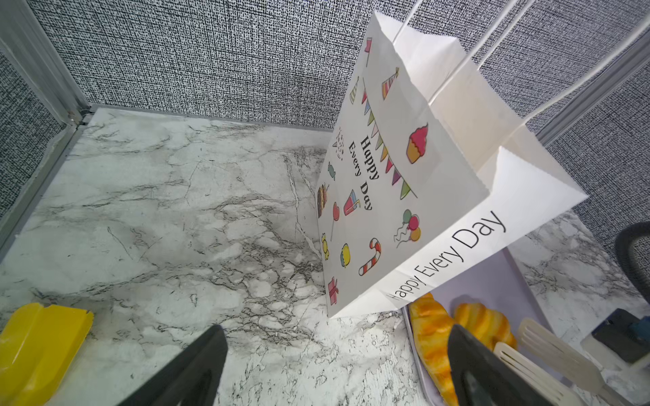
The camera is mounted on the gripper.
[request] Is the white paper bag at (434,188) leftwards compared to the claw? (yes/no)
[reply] no
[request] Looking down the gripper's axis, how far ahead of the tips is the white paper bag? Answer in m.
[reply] 0.067
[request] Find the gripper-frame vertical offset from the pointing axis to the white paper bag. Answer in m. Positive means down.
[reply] -0.036
